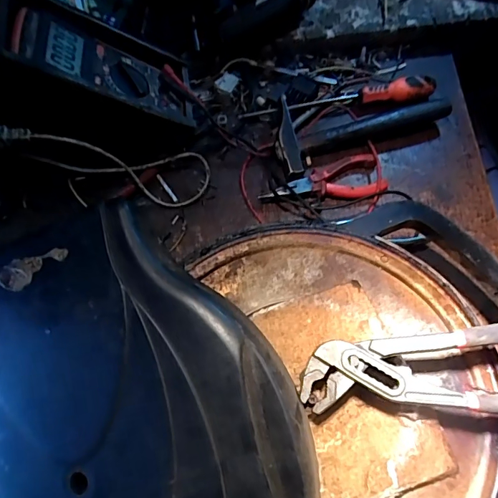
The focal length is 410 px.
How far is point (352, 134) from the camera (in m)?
0.48
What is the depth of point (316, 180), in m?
0.46
